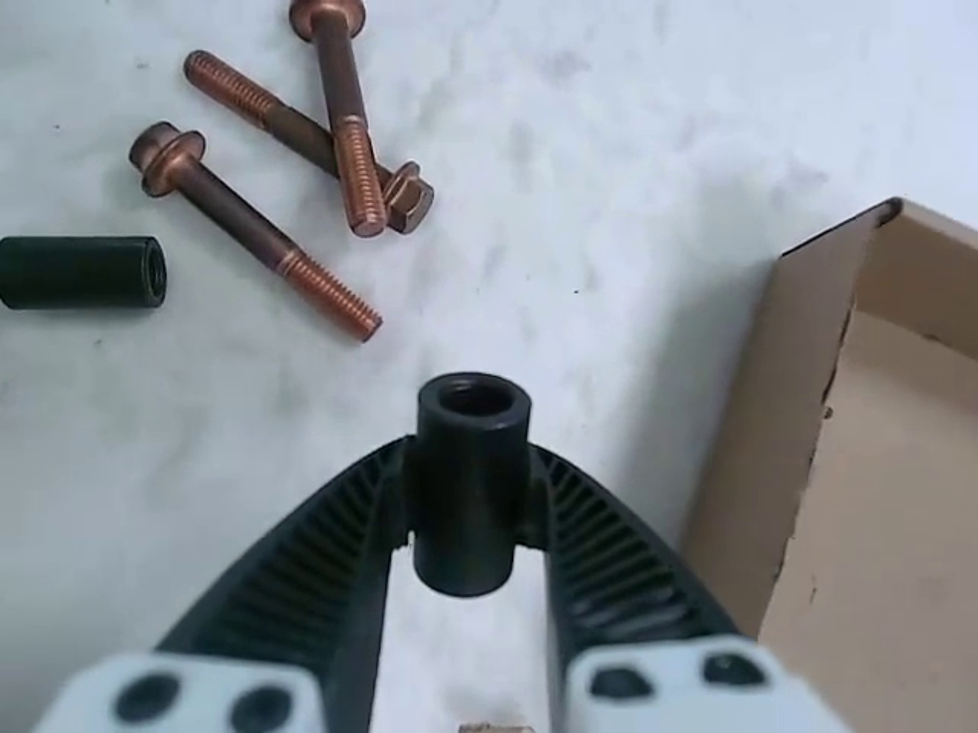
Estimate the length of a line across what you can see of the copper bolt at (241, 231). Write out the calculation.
Real size ~ 6.3 cm
Edges: (143, 133), (321, 311)
Size in pixels = sqrt((321 - 143)**2 + (311 - 133)**2) = 252 px
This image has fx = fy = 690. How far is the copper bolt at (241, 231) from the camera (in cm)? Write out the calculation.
Depth = focal length * real size / size in pixels = 690 * 6.3 / 252 = 17.2 cm
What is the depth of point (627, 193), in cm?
21.4
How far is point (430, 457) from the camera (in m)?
0.118
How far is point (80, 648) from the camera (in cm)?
17.1
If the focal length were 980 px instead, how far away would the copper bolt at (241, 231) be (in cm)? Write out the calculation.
Depth = focal length * real size / size in pixels = 980 * 6.3 / 252 = 24.5 cm
